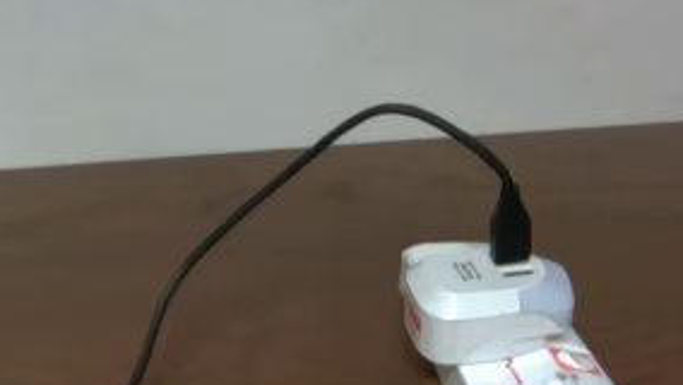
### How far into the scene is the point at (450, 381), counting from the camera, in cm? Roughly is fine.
Approx. 35 centimeters

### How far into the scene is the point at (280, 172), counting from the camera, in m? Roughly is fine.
Approx. 0.58 meters

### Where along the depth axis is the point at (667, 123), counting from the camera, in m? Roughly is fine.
Approx. 0.65 meters

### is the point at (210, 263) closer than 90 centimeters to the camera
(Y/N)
Y

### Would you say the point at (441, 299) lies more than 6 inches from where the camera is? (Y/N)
Y

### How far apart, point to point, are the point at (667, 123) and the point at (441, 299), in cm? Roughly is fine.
Approx. 39 centimeters

